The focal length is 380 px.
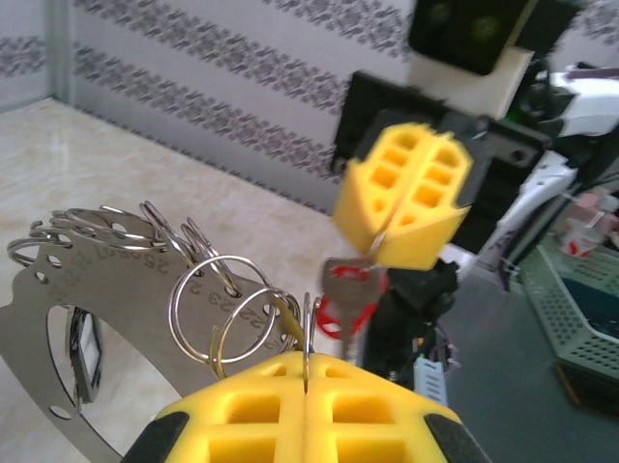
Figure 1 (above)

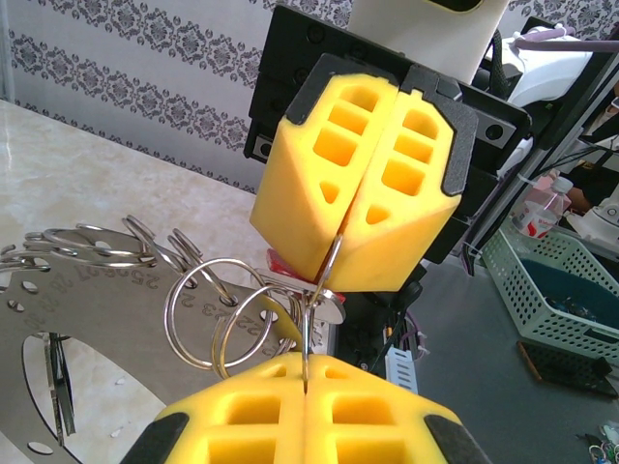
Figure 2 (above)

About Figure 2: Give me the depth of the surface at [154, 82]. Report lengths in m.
0.726
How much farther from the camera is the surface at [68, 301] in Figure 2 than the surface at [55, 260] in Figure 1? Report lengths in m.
0.053
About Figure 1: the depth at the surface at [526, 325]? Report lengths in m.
0.697
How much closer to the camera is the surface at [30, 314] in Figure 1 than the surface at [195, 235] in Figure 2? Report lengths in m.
0.465
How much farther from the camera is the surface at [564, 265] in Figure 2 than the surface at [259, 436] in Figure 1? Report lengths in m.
0.867
